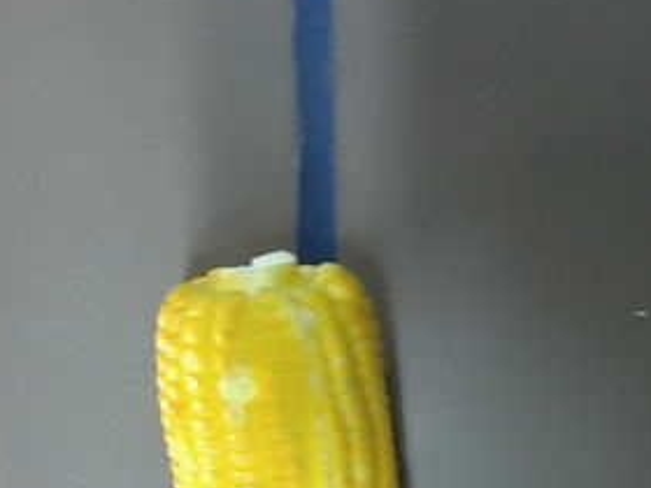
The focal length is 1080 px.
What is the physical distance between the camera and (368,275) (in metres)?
0.275

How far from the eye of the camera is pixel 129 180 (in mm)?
279

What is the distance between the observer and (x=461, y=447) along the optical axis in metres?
0.277

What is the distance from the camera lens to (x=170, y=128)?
0.907 ft

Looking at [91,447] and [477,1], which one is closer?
[477,1]

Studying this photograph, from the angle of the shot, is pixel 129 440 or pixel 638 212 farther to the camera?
pixel 129 440

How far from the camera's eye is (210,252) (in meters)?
0.279

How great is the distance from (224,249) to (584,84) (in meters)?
0.099

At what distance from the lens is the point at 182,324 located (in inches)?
9.37

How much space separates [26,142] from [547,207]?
0.430 ft

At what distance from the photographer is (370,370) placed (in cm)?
24.4

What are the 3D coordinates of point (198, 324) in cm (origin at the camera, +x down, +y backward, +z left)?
(1.7, -23.5, 2.7)

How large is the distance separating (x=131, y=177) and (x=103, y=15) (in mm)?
40

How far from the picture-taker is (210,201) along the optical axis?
0.277 m

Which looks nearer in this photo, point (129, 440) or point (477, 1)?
point (477, 1)

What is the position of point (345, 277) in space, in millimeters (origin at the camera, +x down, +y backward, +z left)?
(8, -249, -5)

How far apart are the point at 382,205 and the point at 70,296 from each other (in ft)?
0.274

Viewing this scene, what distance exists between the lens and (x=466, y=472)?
27.8cm

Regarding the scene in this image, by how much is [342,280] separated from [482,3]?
77 mm

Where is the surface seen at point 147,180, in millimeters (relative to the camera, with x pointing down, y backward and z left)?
(-16, -279, 44)

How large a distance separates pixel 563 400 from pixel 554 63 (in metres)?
0.085
